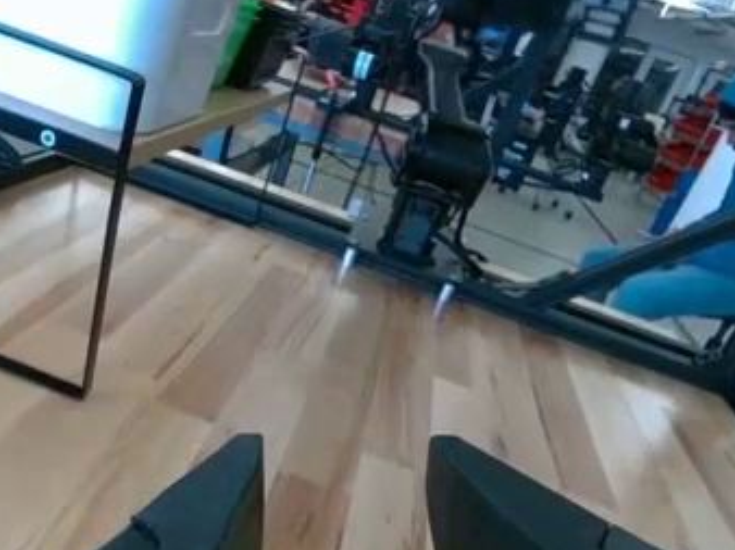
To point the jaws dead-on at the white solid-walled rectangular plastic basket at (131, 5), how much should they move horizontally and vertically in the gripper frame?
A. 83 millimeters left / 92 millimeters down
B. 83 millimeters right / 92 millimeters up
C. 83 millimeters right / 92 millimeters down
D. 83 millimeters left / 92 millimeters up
D
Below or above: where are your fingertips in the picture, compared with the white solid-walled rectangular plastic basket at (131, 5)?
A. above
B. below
B
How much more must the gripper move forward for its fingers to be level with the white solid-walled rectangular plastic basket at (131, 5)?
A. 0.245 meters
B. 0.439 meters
A
